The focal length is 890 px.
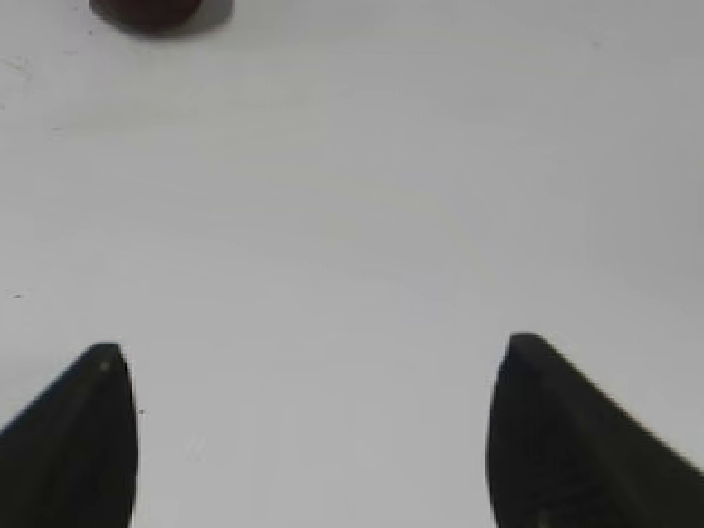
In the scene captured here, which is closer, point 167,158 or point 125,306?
point 125,306

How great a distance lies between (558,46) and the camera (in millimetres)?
437

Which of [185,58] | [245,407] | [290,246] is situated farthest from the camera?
[185,58]

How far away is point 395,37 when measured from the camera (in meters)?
0.434

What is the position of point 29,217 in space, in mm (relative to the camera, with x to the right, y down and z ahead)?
(-130, -19, 355)

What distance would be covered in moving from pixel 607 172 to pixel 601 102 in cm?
4.6

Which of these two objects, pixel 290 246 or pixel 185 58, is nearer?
pixel 290 246

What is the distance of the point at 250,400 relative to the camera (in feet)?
1.025

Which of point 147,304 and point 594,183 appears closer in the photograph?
point 147,304

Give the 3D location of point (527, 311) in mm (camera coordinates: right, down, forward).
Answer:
(66, 18, 338)

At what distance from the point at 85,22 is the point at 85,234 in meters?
0.135

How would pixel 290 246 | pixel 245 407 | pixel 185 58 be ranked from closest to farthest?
pixel 245 407 → pixel 290 246 → pixel 185 58

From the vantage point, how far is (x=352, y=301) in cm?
33.8

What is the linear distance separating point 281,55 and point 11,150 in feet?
0.431

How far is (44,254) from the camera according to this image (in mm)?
345

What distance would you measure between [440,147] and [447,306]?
0.278 feet

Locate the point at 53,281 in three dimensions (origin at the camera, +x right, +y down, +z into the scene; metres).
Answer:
(-0.114, 0.007, 0.337)

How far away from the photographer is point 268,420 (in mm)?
308

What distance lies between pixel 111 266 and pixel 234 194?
0.059m

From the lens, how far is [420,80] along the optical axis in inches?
16.35

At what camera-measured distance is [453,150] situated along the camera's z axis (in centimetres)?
38.8

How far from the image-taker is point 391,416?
1.016 feet

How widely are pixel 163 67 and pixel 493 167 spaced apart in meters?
0.160
